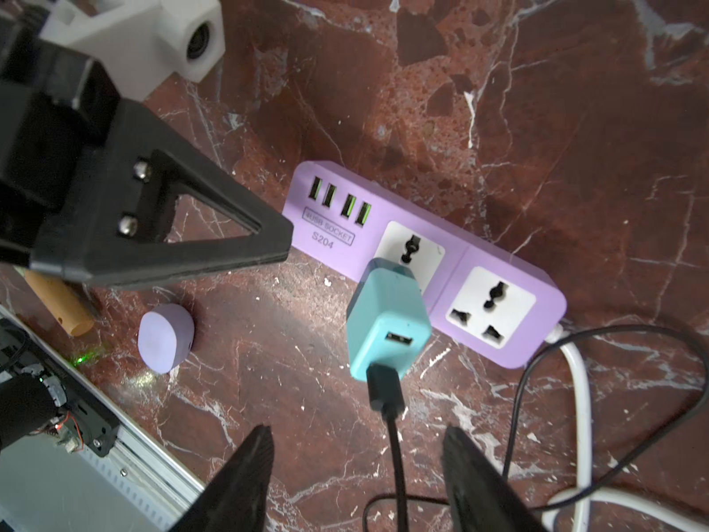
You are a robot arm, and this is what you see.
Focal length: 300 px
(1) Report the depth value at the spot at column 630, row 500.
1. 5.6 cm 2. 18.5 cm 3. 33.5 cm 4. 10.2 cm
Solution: 2
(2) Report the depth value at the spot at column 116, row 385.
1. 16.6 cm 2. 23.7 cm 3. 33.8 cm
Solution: 3
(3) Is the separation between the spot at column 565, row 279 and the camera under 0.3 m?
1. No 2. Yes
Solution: 2
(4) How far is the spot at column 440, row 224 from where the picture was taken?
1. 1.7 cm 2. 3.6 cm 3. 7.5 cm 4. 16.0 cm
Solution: 4
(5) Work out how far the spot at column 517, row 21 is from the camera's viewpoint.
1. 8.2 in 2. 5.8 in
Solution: 2
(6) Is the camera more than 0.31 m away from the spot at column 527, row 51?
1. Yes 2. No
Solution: 2
